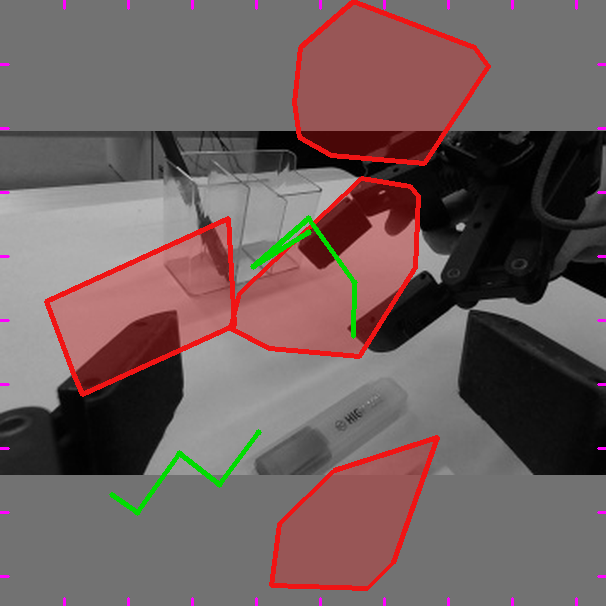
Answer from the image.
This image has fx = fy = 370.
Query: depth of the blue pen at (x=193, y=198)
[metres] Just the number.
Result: 0.268
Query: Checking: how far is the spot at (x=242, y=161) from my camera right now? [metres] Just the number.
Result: 0.326
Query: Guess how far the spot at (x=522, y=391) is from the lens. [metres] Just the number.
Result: 0.079
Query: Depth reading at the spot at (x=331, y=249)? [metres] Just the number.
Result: 0.220
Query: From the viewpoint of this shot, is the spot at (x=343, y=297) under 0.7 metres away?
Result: Yes
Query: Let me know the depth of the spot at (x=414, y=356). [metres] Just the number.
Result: 0.322
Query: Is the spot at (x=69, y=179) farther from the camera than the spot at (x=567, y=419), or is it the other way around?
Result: spot at (x=69, y=179)
